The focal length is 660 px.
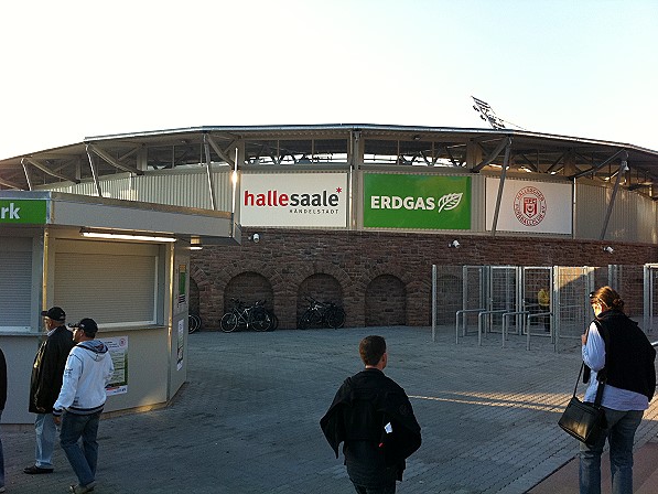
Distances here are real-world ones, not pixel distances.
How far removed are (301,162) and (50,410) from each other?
1918 cm

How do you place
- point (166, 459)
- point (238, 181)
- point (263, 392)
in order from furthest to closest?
point (238, 181) > point (263, 392) > point (166, 459)

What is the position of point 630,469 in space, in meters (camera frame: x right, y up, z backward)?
(2.27, -1.67, -4.95)

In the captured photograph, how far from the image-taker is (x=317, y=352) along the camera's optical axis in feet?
52.5

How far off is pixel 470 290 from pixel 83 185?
19000mm

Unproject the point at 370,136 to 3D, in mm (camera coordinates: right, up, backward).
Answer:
(1557, 4119, -24454)

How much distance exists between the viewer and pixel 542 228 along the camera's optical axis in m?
26.0

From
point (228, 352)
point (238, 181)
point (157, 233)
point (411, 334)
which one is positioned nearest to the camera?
point (157, 233)

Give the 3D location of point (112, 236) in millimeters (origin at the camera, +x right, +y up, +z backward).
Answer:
(-2689, 130, -8185)

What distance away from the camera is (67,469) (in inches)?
252

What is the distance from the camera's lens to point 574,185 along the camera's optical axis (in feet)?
87.9

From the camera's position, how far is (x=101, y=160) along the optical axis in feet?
95.4

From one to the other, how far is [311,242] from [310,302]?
2.10m

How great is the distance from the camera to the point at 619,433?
492cm

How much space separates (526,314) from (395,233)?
6.54 metres

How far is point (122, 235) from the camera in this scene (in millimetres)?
8263

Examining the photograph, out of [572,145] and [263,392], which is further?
[572,145]

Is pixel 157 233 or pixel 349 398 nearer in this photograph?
pixel 349 398

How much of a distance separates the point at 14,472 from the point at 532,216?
2268 centimetres

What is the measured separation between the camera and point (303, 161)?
2455cm

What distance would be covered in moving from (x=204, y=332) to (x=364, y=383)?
18.2m

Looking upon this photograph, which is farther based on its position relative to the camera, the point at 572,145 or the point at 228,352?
the point at 572,145

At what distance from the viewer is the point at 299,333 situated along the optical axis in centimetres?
2091
